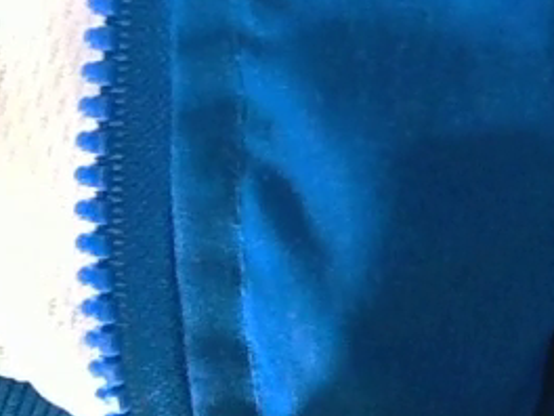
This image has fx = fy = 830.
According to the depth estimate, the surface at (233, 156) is eight centimetres from the camera.
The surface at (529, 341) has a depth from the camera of eight centimetres.
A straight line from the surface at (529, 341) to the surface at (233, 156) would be three centimetres long.
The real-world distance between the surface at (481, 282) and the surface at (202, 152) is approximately three centimetres.
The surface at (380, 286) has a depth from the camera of seven centimetres.
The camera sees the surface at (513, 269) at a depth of seven centimetres.
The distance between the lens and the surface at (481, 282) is seven centimetres.
